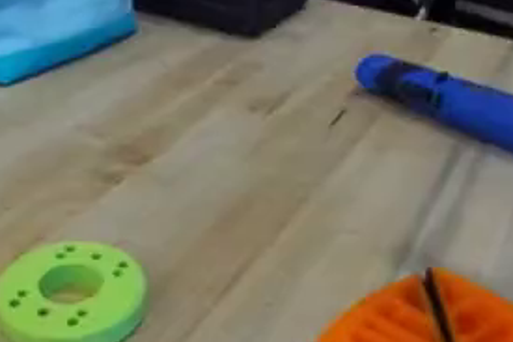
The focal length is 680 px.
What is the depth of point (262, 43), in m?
0.792
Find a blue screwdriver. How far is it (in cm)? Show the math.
Position in the image: (495, 116)
Opposite edges: (457, 127), (471, 83)
Span in the image = sqrt((471 - 457)^2 + (127 - 83)^2) = 46 px
True span ≈ 4.1 cm
Distance = focal length * true span / span in the image = 680 * 4.1 / 46 = 60.6 cm
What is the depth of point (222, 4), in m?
0.787
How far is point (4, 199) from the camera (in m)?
0.507
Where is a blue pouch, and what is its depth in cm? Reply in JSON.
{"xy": [43, 14], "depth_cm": 67.9}
